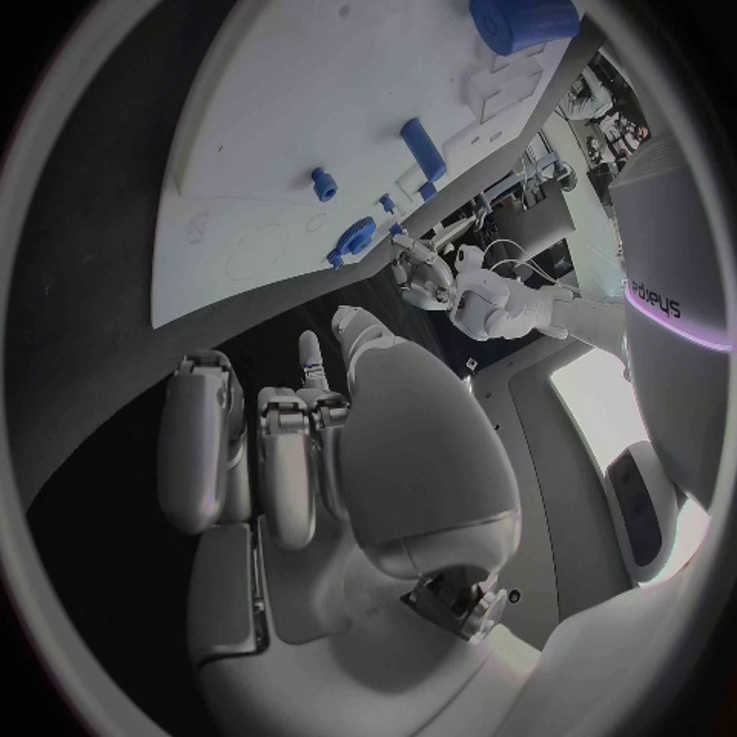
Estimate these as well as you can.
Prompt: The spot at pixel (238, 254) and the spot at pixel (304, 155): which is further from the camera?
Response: My answer is the spot at pixel (238, 254).

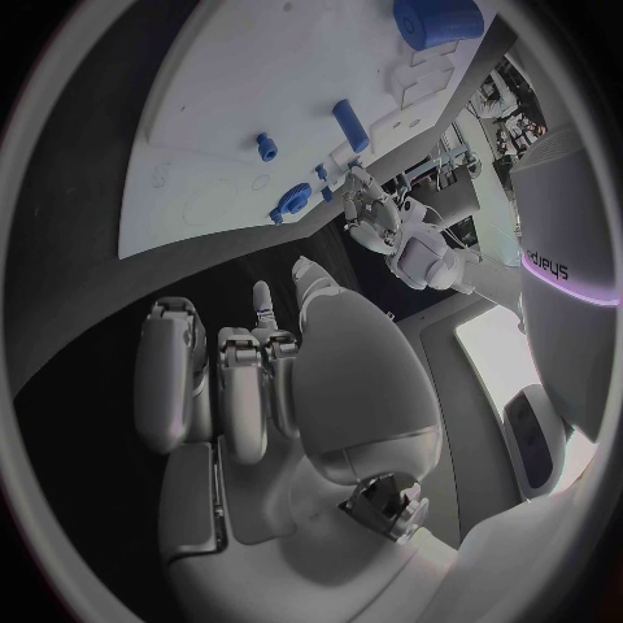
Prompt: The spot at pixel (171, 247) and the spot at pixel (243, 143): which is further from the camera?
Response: My answer is the spot at pixel (171, 247).

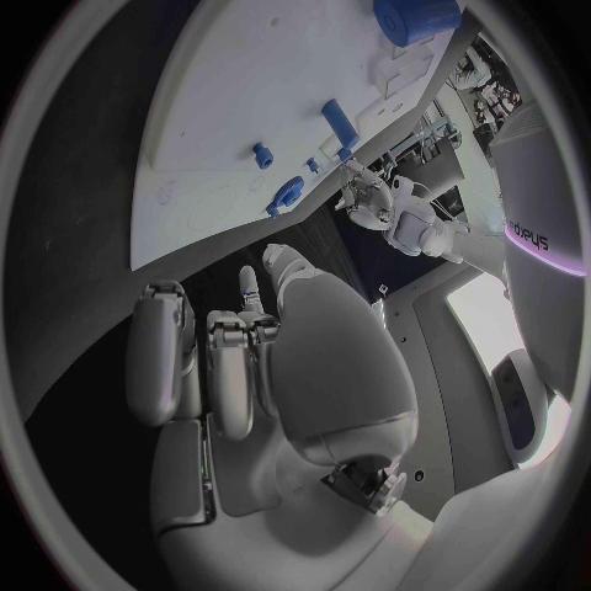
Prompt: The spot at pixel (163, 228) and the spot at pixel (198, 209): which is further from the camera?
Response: My answer is the spot at pixel (198, 209).

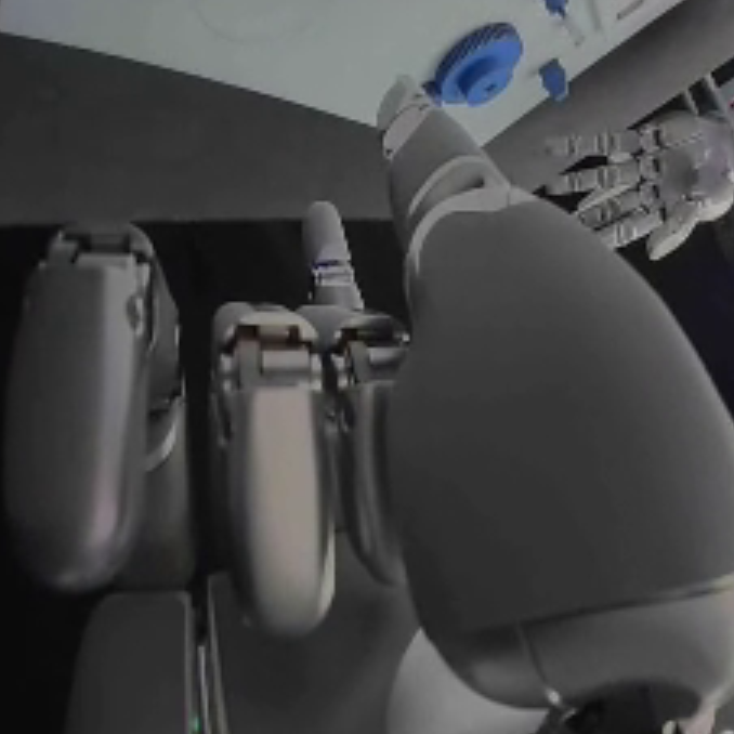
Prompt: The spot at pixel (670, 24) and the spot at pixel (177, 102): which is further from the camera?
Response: My answer is the spot at pixel (670, 24).

